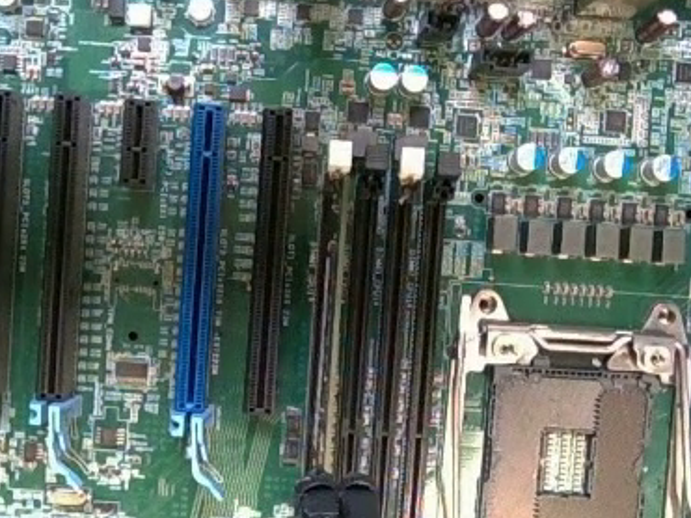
The camera sees the point at 302,407 at a depth of 222 mm.
The distance from the camera to the CPU socket @ 559,459 is 229 mm.
The depth of the point at 64,198 is 209 mm.
The distance from the CPU socket @ 559,459 to the point at 237,341 is 105 mm.
